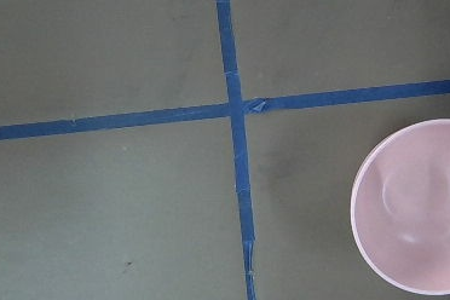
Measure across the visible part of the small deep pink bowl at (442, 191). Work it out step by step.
Real span ≈ 12.6 cm
Edges: (439, 120), (439, 294)
Span in the image = 294 − 120 = 174 px
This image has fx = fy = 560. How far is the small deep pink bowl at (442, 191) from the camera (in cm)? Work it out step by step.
Distance = focal length × real span ÷ span in the image = 560 × 12.6 ÷ 174 = 40.6 cm
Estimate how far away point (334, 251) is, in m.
0.43
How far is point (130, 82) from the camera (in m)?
0.40
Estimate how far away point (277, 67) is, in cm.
40.5
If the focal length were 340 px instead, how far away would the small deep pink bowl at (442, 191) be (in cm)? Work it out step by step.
Distance = focal length × real span ÷ span in the image = 340 × 12.6 ÷ 174 = 24.6 cm
